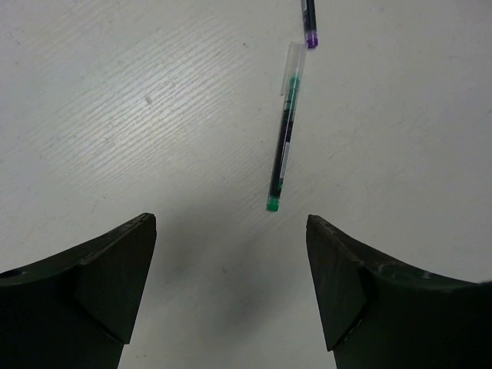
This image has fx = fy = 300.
the green pen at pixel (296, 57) side relative to gripper (left/right):
right
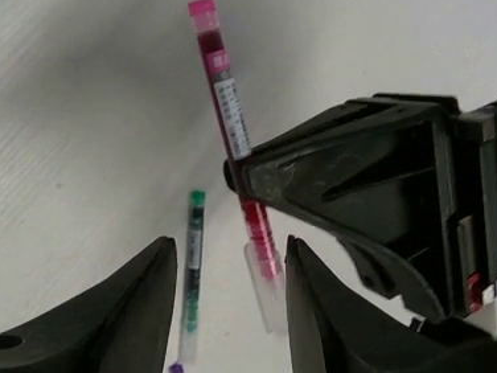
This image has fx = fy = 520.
the purple pen side relative to gripper (left/right):
left
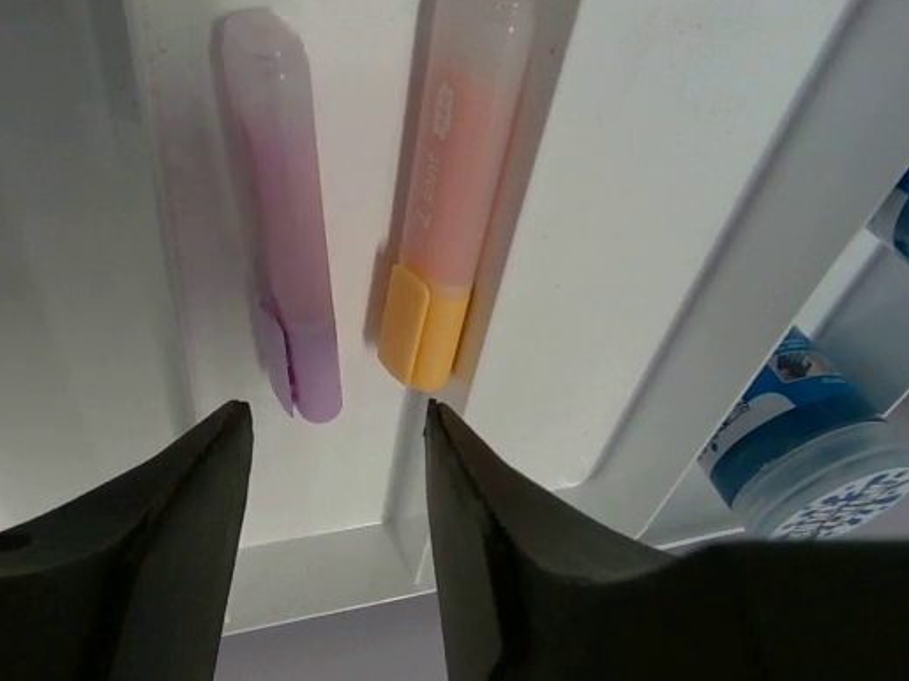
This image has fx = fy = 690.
the highlighter at pixel (484, 16) side relative to gripper (left/right):
right
